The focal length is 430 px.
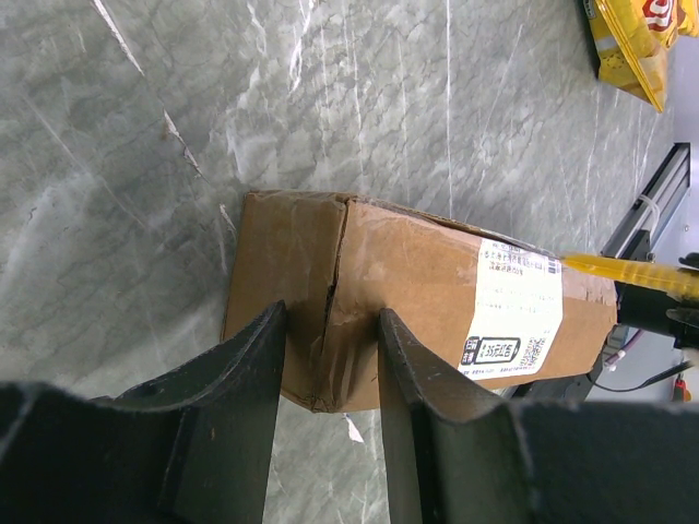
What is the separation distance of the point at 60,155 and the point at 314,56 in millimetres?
113

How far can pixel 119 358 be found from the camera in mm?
163

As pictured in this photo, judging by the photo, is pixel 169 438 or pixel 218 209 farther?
pixel 218 209

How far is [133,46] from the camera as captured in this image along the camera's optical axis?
14.8 cm

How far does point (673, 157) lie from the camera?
1.929ft

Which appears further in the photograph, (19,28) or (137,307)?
(137,307)

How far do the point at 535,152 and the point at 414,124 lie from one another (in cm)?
14.7

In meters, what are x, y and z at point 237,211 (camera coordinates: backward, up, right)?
(-0.184, 0.023, -0.047)

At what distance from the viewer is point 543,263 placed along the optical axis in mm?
208

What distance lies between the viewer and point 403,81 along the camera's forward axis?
233 millimetres

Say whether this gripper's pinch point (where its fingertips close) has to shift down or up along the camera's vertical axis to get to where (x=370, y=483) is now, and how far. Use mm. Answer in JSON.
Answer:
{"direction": "down", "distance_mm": 125}

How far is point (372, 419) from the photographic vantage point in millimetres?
267

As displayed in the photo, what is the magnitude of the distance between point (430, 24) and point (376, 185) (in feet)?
0.319

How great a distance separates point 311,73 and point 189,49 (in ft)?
0.185

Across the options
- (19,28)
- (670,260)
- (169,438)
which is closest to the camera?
(169,438)

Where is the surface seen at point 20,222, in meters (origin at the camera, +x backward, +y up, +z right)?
(-0.136, 0.014, -0.106)

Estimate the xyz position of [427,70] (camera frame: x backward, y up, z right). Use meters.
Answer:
(-0.244, 0.112, 0.046)

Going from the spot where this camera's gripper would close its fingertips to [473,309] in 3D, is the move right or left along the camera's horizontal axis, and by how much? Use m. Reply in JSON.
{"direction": "right", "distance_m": 0.058}

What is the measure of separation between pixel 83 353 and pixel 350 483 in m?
0.179

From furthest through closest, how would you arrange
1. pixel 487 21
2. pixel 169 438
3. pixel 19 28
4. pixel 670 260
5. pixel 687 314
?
pixel 670 260
pixel 487 21
pixel 687 314
pixel 19 28
pixel 169 438

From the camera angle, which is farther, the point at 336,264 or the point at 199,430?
the point at 336,264

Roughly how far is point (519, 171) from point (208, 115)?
0.806ft

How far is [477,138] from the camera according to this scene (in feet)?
0.937

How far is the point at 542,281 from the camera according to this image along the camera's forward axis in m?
0.207

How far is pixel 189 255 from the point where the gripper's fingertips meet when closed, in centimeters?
6.7

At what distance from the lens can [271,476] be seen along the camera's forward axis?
22.2 cm

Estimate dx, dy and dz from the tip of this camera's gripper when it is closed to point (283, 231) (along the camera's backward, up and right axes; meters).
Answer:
(-0.002, 0.029, -0.017)
